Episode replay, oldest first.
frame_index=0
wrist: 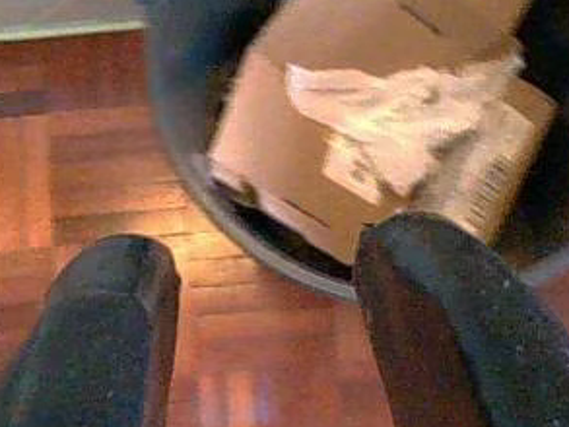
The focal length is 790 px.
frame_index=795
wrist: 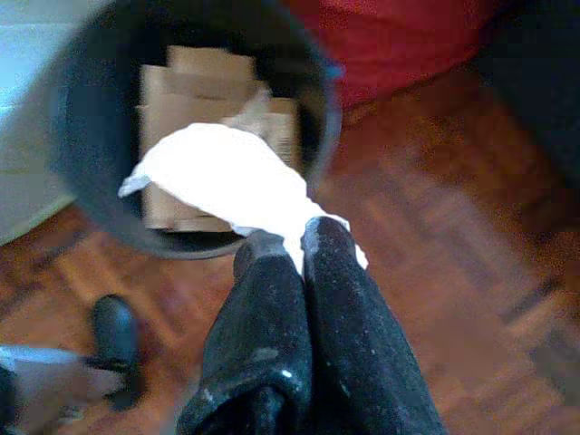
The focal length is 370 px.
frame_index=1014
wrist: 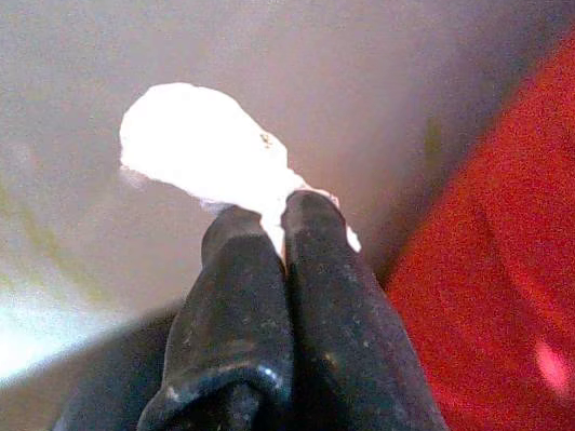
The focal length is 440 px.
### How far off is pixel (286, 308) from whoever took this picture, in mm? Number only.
62

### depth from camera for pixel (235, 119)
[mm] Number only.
109

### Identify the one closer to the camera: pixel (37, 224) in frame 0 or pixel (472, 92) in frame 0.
pixel (472, 92) in frame 0

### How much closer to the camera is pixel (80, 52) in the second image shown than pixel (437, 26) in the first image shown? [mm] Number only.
187

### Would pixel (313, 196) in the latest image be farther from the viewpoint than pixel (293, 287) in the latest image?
Yes

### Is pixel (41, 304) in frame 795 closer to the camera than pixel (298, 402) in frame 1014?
No

